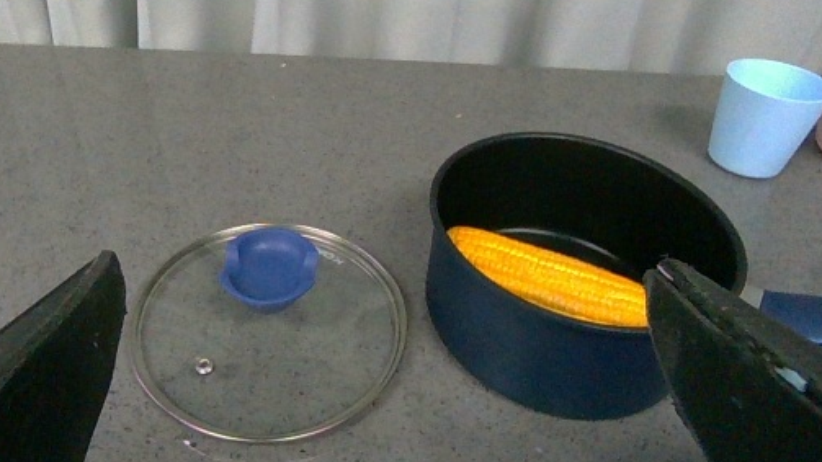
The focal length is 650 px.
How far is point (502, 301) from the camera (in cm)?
32.3
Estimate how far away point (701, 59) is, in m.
0.73
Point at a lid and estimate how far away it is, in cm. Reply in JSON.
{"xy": [268, 335], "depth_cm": 39.7}
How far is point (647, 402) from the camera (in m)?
0.35
